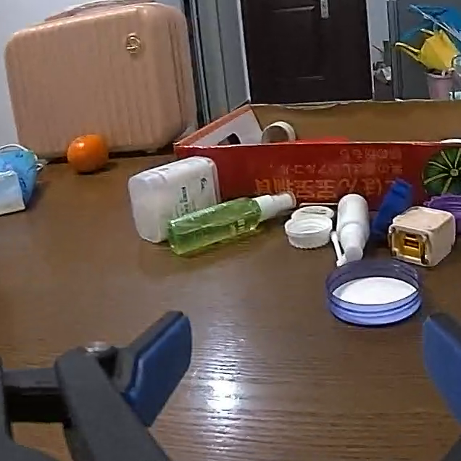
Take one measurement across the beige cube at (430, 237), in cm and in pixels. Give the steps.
Physical size ~ 5.5 cm
Endpoints: (389, 227), (454, 243)
Size in pixels = sqrt((454 - 389)**2 + (243 - 227)**2) = 67 px
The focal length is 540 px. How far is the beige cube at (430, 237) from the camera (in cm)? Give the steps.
Distance from the camera = focal length * physical size / size in pixels = 540 * 5.5 / 67 = 44.3 cm
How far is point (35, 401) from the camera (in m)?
0.087
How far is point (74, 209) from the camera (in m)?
0.625
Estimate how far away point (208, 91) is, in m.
4.211
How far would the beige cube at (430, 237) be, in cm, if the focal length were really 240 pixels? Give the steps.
Distance from the camera = focal length * physical size / size in pixels = 240 * 5.5 / 67 = 19.7 cm
